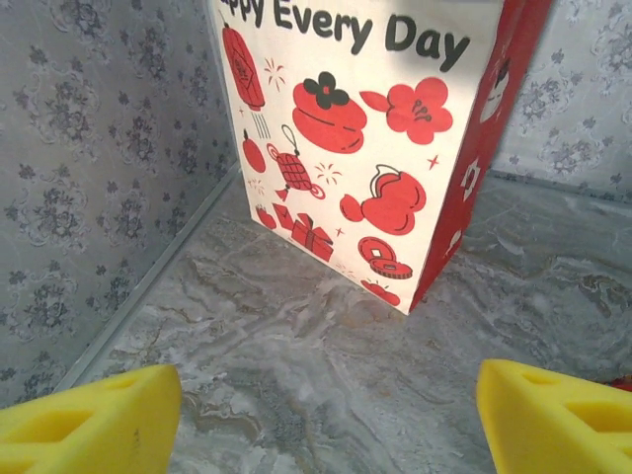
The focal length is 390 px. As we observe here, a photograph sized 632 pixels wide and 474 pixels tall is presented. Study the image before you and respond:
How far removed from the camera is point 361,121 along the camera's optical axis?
24.6 centimetres

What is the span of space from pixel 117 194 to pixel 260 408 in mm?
256

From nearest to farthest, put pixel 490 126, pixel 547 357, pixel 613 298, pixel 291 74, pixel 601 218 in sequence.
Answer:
1. pixel 291 74
2. pixel 490 126
3. pixel 547 357
4. pixel 613 298
5. pixel 601 218

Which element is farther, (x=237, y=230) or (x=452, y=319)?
(x=237, y=230)

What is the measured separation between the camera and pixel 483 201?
461 mm

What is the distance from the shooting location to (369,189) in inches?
11.09

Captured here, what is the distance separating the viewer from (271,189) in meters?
0.37

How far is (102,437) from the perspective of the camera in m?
0.06

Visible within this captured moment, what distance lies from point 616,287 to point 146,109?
51.1 centimetres

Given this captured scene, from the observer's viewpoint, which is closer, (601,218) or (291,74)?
(291,74)

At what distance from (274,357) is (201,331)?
7.4 cm

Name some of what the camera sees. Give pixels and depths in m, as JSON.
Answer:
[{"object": "paper bag", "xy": [365, 148], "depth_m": 0.259}]

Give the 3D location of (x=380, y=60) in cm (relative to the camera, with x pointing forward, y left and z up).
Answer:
(21.2, -3.3, 9.7)

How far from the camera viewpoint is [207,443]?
0.30 m

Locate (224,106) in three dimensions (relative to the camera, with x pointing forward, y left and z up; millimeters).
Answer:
(540, 135, 184)

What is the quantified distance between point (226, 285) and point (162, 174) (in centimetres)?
16.4

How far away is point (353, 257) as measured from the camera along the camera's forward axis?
350 mm

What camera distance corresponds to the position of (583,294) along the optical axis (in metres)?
0.37
